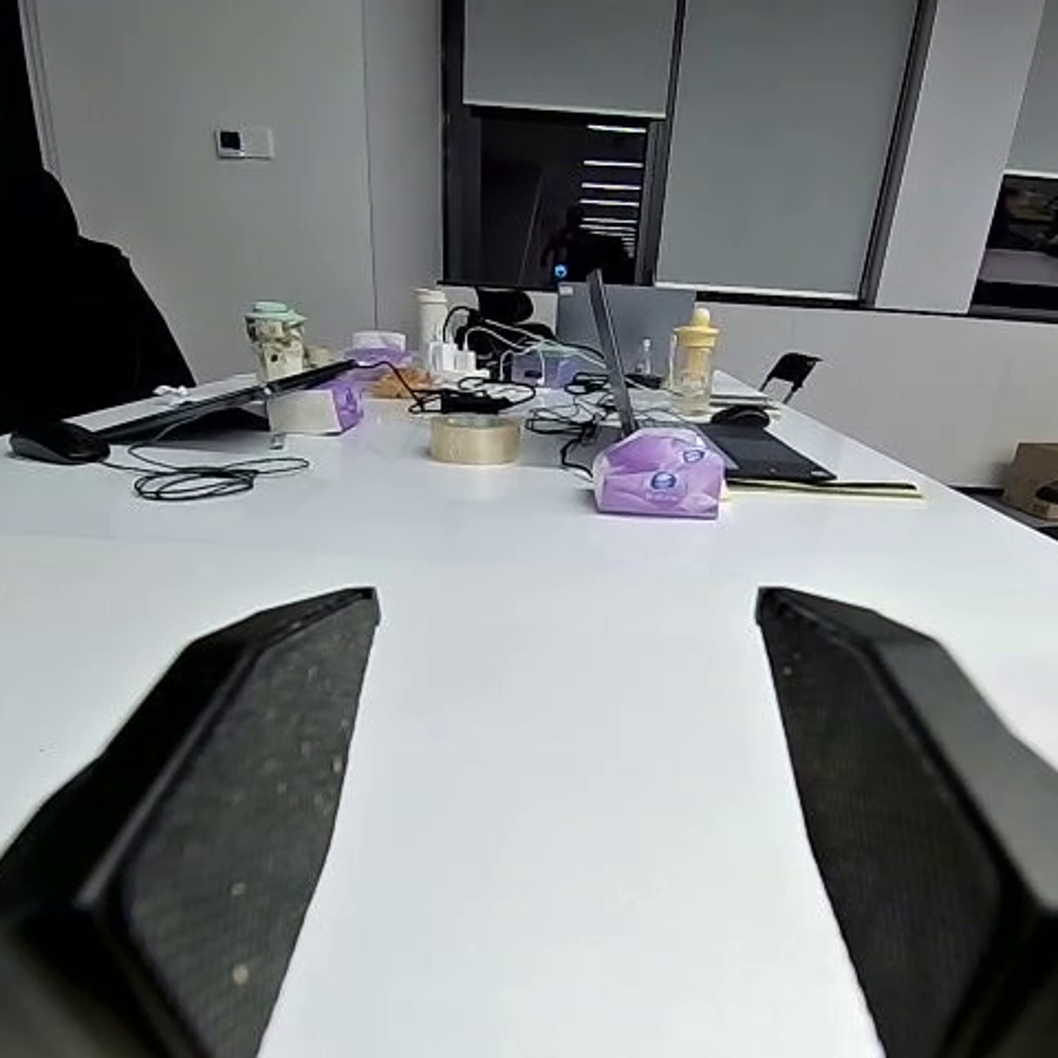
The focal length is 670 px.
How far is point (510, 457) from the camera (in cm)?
81.8
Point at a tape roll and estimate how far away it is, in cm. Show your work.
Pixel: (463, 439)
Edge pixels: (433, 439), (519, 439)
Span in the image = 519 - 433 = 86 px
True span ≈ 10.2 cm
Distance = focal length · true span / span in the image = 670 · 10.2 / 86 = 79.5 cm
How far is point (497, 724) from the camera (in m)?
0.324
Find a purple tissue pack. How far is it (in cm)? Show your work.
Pixel: (660, 472)
Edge pixels: (593, 467), (721, 475)
Span in the image = √((721 - 593)² + (475 - 467)²) = 128 px
True span ≈ 12.4 cm
Distance = focal length · true span / span in the image = 670 · 12.4 / 128 = 64.9 cm
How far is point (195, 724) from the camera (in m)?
0.063
